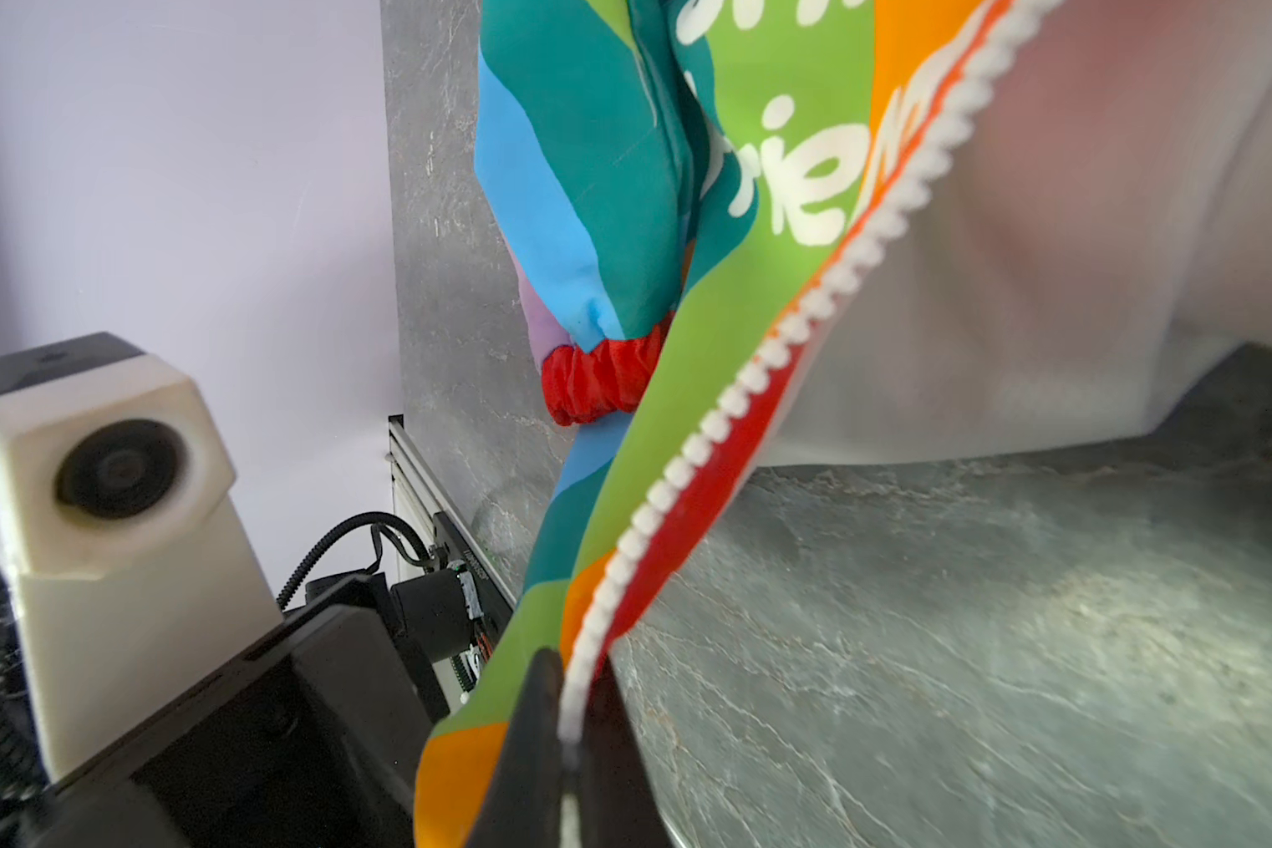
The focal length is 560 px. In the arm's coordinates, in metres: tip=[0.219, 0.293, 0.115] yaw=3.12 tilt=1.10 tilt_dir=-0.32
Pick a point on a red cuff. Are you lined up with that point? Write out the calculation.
Red cuff: at (592, 385)
Going straight down, the gripper lands at: (916, 530)
Offset right in the image ≈ -0.077 m
Offset up in the image ≈ 0.024 m
Image right, in the arm's axes = (cos(yaw), sin(yaw)) = (cos(3.12), sin(3.12)) = (-1.000, 0.022)
Image up, in the arm's axes = (-sin(yaw), cos(yaw)) = (-0.022, -1.000)
Move = offset right × image right + offset up × image up = -0.077 × (-1.000, 0.022) + 0.024 × (-0.022, -1.000) = (0.076, -0.026) m
New position = tip + move = (0.219, 0.293) + (0.076, -0.026) = (0.295, 0.267) m
Length of the move = √(0.076² + (-0.026)²) = 0.080 m
Lined up (within 0.02 m)? 0.080 ≥ 0.02, so no
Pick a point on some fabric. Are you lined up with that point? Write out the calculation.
Fabric: at (749, 44)
Going straight down, the gripper lands at: (916, 530)
Offset right in the image ≈ -0.025 m
Offset up in the image ≈ 0.106 m
Image right, in the arm's axes = (cos(yaw), sin(yaw)) = (cos(3.12), sin(3.12)) = (-1.000, 0.022)
Image up, in the arm's axes = (-sin(yaw), cos(yaw)) = (-0.022, -1.000)
Move = offset right × image right + offset up × image up = -0.025 × (-1.000, 0.022) + 0.106 × (-0.022, -1.000) = (0.023, -0.107) m
New position = tip + move = (0.219, 0.293) + (0.023, -0.107) = (0.242, 0.186) m
Length of the move = √(0.023² + (-0.107)²) = 0.109 m
Lined up (within 0.02 m)? 0.109 ≥ 0.02, so no
